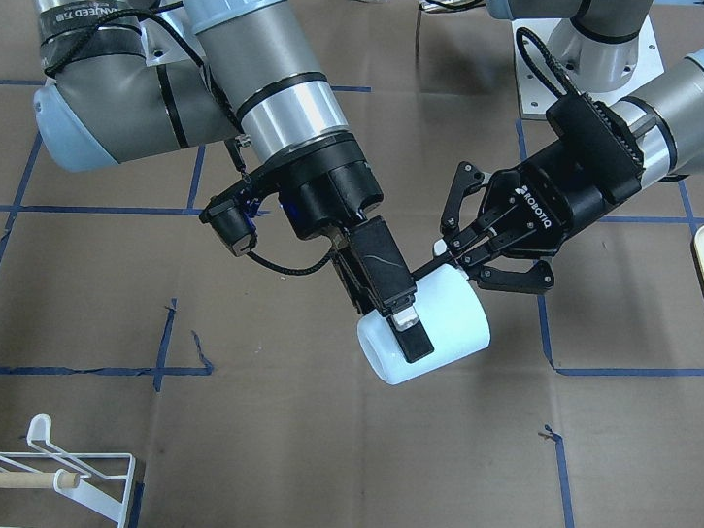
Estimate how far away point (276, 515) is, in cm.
76.6
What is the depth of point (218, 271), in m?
0.911
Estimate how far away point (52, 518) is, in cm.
74.8
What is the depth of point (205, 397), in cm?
83.0
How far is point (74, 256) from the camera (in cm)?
91.2
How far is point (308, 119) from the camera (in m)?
0.496
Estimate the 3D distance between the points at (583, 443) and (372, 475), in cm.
25.7
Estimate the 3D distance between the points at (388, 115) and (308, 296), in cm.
33.9
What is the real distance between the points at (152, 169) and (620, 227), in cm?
68.9
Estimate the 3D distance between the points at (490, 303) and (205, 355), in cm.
37.6
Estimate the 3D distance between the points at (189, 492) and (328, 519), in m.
0.162
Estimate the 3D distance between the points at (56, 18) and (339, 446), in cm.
52.5
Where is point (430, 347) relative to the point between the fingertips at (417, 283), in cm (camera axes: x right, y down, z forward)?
1.0, 4.6, -5.2
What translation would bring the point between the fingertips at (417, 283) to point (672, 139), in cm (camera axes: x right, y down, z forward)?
20.5, -11.6, -0.2
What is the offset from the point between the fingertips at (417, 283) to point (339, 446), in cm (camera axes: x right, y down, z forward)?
-9.2, 19.9, 25.7
